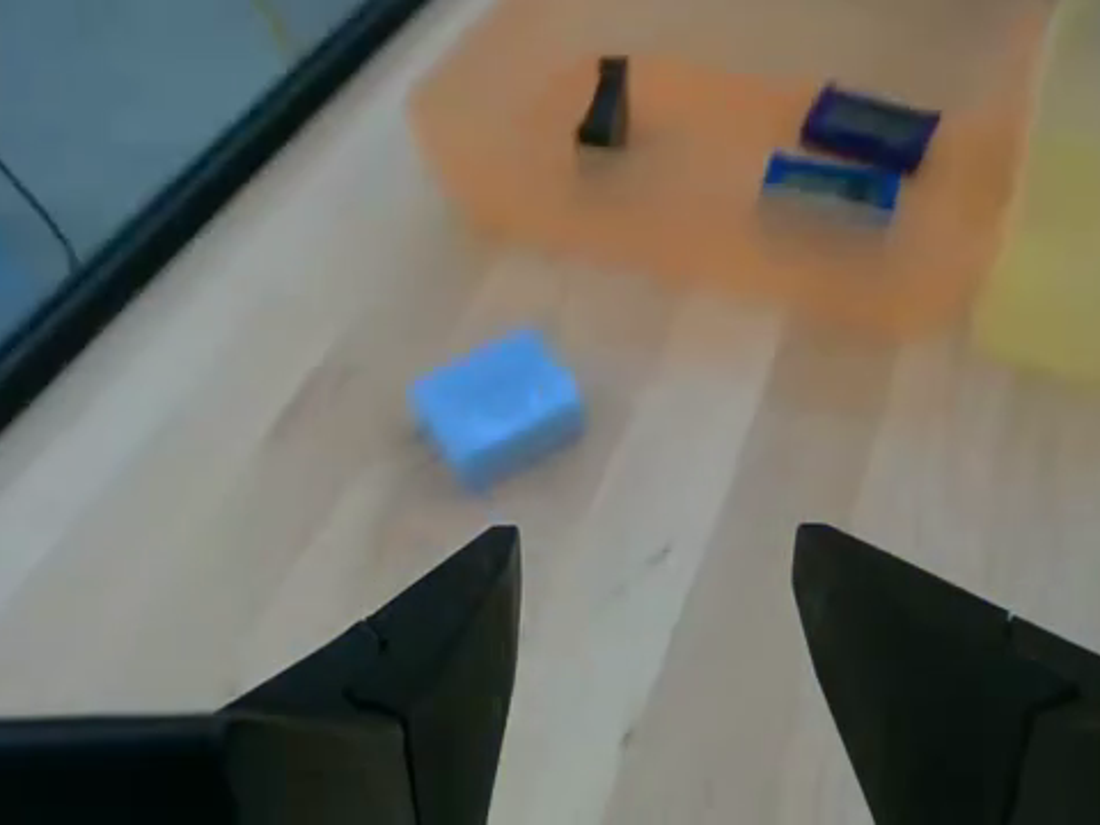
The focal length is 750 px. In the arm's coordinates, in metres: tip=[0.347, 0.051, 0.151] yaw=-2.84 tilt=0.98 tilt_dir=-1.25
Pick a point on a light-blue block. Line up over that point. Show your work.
Light-blue block: pixel (503, 406)
Going straight down, the gripper lands at: (632, 780)
Offset right in the picture ≈ -0.046 m
Offset up in the picture ≈ 0.122 m
Picture right, in the arm's axes = (cos(yaw), sin(yaw)) = (cos(-2.84), sin(-2.84)) = (-0.955, -0.297)
Picture up, in the arm's axes = (-sin(yaw), cos(yaw)) = (0.297, -0.955)
Move = offset right * picture right + offset up * picture up = -0.046 * (-0.955, -0.297) + 0.122 * (0.297, -0.955) = (0.080, -0.103) m
Target = tip + move = (0.347, 0.051) + (0.080, -0.103) = (0.427, -0.052) m
Length of the move = sqrt(0.080^2 + (-0.103)^2) = 0.130 m
Lined up to begin with (within 0.02 m)? 0.130 >= 0.02, so no
